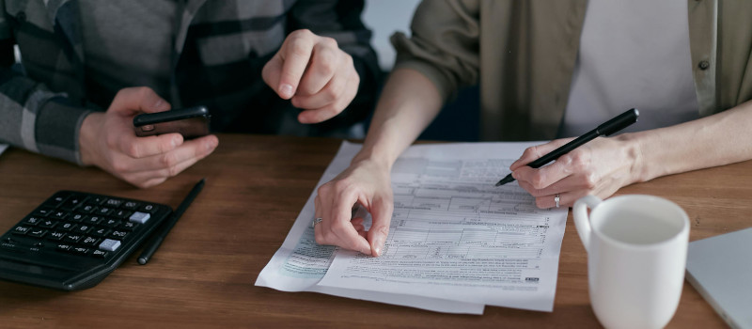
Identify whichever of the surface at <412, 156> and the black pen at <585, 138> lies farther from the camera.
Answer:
The surface at <412, 156>
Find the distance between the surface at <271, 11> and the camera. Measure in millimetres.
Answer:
Approximately 1155 mm
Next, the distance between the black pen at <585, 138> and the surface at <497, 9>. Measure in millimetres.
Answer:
Approximately 277 mm
